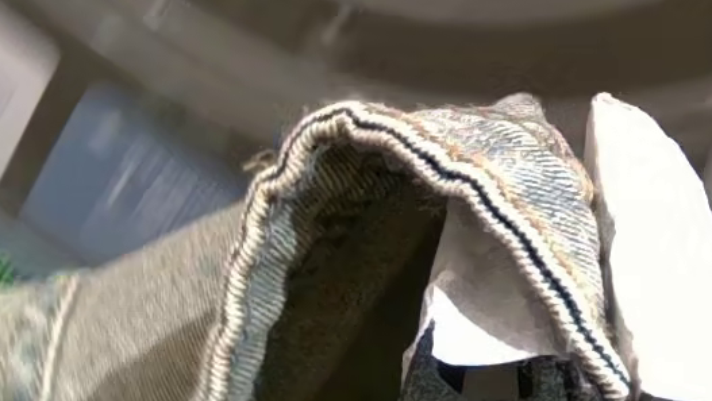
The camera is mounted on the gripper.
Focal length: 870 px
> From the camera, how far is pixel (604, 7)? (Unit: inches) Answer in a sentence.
Pixel (604, 7) sits about 14 inches away.
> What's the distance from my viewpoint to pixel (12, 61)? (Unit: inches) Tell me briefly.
Looks like 18 inches.
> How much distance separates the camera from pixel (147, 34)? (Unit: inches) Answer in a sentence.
The camera is 16 inches from pixel (147, 34).
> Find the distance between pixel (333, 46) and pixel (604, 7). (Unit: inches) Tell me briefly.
~5 inches
